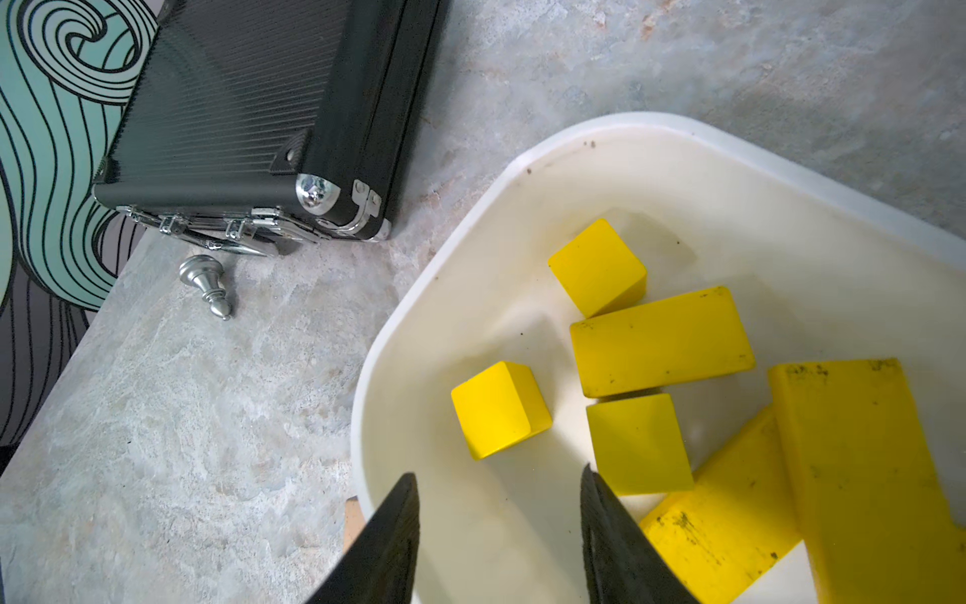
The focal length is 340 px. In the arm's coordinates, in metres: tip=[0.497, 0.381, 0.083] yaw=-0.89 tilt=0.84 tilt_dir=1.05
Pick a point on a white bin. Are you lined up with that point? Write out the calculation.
White bin: pixel (843, 278)
Going straight down, the gripper lands at: (549, 461)
Offset right in the image ~ 0.099 m
Offset up in the image ~ 0.056 m
Image right, in the arm's axes = (cos(yaw), sin(yaw)) = (cos(-0.89), sin(-0.89)) = (0.629, -0.777)
Image up, in the arm's axes = (-sin(yaw), cos(yaw)) = (0.777, 0.629)
Move = offset right * image right + offset up * image up = 0.099 * (0.629, -0.777) + 0.056 * (0.777, 0.629) = (0.106, -0.042) m
New position = tip + move = (0.497, 0.381) + (0.106, -0.042) = (0.603, 0.339) m
Distance to move = sqrt(0.106**2 + (-0.042)**2) = 0.114 m
Lined up (within 0.02 m)? 0.114 >= 0.02, so no
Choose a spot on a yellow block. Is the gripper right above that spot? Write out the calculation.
Yellow block: pixel (672, 341)
Going straight down, the gripper lands at: (549, 461)
Offset right in the image ~ 0.054 m
Offset up in the image ~ 0.044 m
Image right, in the arm's axes = (cos(yaw), sin(yaw)) = (cos(-0.89), sin(-0.89)) = (0.629, -0.777)
Image up, in the arm's axes = (-sin(yaw), cos(yaw)) = (0.777, 0.629)
Move = offset right * image right + offset up * image up = 0.054 * (0.629, -0.777) + 0.044 * (0.777, 0.629) = (0.068, -0.014) m
New position = tip + move = (0.497, 0.381) + (0.068, -0.014) = (0.565, 0.367) m
Distance to move = sqrt(0.068**2 + (-0.014)**2) = 0.069 m
Lined up (within 0.02 m)? 0.069 >= 0.02, so no
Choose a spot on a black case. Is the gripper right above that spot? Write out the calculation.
Black case: pixel (256, 147)
Going straight down, the gripper lands at: (549, 461)
Offset right in the image ~ -0.158 m
Offset up in the image ~ 0.162 m
Image right, in the arm's axes = (cos(yaw), sin(yaw)) = (cos(-0.89), sin(-0.89)) = (0.629, -0.777)
Image up, in the arm's axes = (-sin(yaw), cos(yaw)) = (0.777, 0.629)
Move = offset right * image right + offset up * image up = -0.158 * (0.629, -0.777) + 0.162 * (0.777, 0.629) = (0.026, 0.225) m
New position = tip + move = (0.497, 0.381) + (0.026, 0.225) = (0.523, 0.606) m
Distance to move = sqrt(0.026**2 + 0.225**2) = 0.226 m
Lined up (within 0.02 m)? 0.226 >= 0.02, so no
